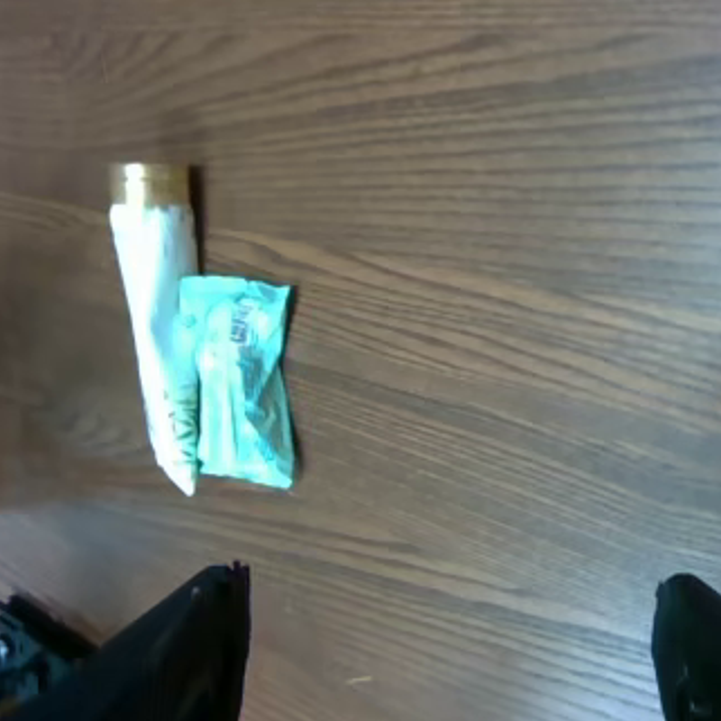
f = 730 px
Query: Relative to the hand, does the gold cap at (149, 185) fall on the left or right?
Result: Left, that's it.
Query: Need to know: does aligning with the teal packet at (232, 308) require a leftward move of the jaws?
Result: yes
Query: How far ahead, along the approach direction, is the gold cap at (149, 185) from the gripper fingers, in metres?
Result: Looks like 0.366 metres.
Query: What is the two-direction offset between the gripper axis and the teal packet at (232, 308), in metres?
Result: Go 0.136 metres left and 0.094 metres down.
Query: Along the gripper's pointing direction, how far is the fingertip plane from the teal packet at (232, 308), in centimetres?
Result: I'd say 33.5 centimetres.
